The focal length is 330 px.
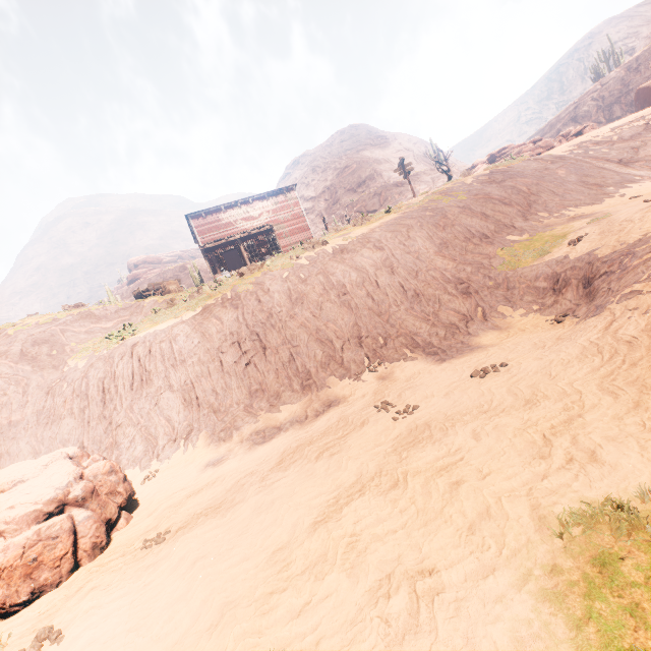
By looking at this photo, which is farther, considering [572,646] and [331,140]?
[331,140]

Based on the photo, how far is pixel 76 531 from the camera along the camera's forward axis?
618 centimetres

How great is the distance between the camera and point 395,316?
12.1m

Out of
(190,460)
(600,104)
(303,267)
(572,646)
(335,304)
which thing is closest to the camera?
(572,646)

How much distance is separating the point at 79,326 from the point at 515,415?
21538 mm

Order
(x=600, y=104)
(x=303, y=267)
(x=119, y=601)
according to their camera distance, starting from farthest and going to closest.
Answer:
(x=600, y=104) > (x=303, y=267) > (x=119, y=601)

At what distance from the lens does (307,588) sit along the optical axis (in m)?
3.55

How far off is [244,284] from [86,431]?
26.6ft

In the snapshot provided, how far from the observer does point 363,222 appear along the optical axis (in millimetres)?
18672

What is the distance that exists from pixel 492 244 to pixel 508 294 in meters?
3.32

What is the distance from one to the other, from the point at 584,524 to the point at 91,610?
6.40m

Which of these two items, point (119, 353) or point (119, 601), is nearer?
point (119, 601)

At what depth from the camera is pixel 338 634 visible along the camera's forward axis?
9.69 ft

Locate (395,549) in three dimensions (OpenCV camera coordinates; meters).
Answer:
(0.77, 2.48, 3.60)

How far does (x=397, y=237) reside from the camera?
1470 centimetres

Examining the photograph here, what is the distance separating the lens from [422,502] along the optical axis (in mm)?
4168

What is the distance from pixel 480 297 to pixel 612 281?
4328 millimetres

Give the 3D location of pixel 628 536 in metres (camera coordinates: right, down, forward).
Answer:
(2.59, 1.81, 2.79)

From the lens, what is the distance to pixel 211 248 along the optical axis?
1125 inches

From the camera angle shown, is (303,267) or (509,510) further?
(303,267)

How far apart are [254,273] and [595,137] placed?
28.9 meters

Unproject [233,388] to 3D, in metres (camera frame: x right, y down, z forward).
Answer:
(-3.31, 2.25, 11.72)

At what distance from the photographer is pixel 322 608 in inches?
128
